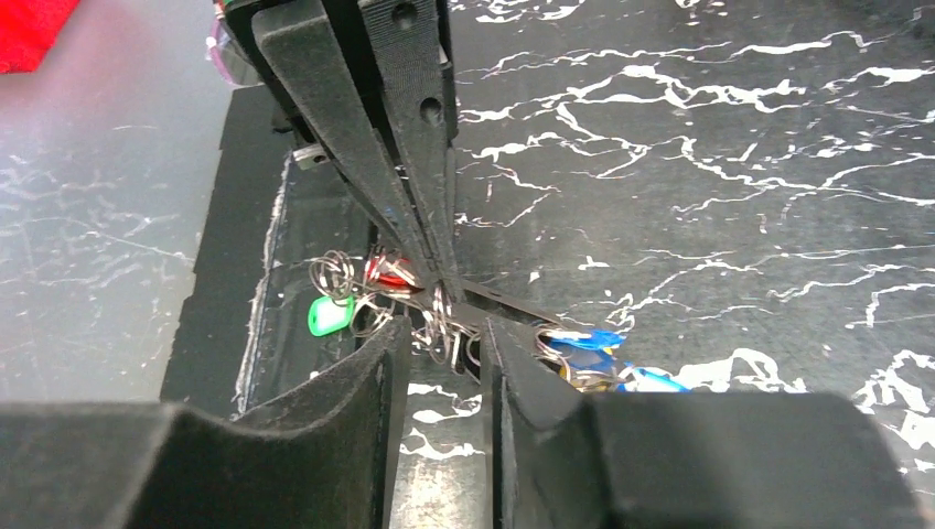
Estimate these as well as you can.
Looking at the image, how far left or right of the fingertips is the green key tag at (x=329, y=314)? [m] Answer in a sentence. Seen from the wrist camera, the green key tag at (x=329, y=314) is offset from the fingertips by 0.074 m left.
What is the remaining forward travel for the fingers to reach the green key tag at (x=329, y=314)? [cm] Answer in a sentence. The gripper's remaining advance to be level with the green key tag at (x=329, y=314) is 8.1 cm.
